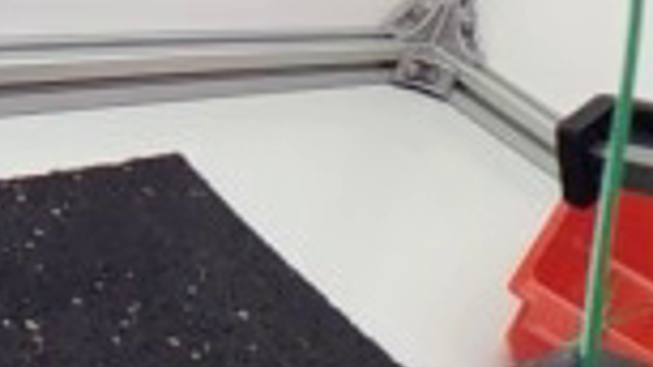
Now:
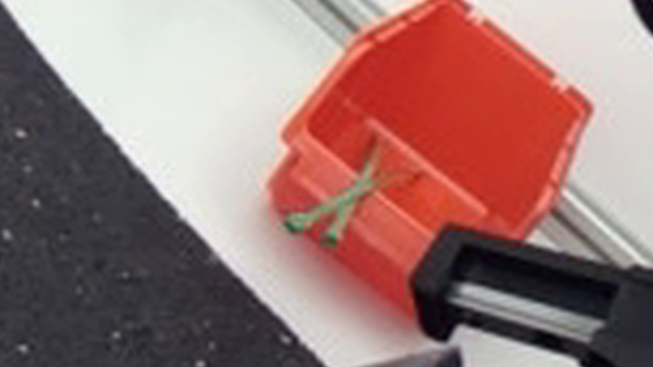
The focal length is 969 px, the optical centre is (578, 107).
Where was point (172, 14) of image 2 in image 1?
[392, 181]
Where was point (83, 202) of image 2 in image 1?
out of view
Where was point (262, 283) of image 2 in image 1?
out of view
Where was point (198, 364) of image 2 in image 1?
out of view
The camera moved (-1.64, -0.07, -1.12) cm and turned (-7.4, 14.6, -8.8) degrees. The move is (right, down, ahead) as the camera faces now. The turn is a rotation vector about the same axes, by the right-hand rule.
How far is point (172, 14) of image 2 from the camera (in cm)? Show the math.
Same point in image 1: (392, 181)
Lens distortion: too large to triangulate
Depth by eye: about 66.6 cm
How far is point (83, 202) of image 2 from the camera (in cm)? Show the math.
Same point in image 1: out of view, so can't triangulate
Depth by eye: about 43.2 cm
